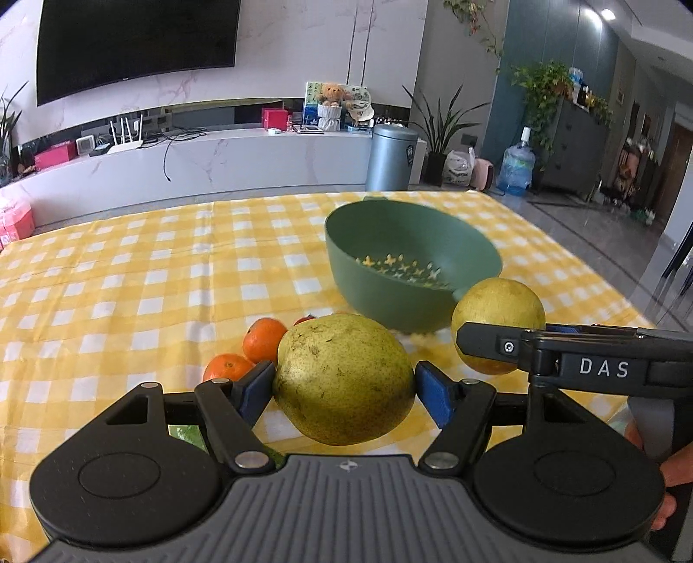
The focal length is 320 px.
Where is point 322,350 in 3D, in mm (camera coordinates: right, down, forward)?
(-10, 24, 124)

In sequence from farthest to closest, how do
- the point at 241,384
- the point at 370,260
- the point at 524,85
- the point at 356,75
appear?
1. the point at 524,85
2. the point at 356,75
3. the point at 370,260
4. the point at 241,384

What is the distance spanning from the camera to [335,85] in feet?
5.50

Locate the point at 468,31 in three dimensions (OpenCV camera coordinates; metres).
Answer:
(0.886, -1.891, 1.681)

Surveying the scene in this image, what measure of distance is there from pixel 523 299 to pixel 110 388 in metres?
0.33

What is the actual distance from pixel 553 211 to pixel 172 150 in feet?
9.00

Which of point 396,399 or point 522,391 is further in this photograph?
point 522,391

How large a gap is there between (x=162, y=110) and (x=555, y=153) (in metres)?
3.06

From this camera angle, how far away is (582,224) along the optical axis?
217.2 centimetres

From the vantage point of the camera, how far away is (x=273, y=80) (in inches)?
61.18

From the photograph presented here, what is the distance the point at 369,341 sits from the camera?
0.13m

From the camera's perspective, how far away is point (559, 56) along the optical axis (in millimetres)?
1920

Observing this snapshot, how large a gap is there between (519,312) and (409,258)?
0.27 meters

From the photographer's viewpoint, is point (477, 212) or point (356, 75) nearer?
point (477, 212)

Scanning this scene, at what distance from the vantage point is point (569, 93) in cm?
200.8

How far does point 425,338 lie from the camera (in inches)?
12.88

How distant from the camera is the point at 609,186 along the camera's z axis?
10.466 ft
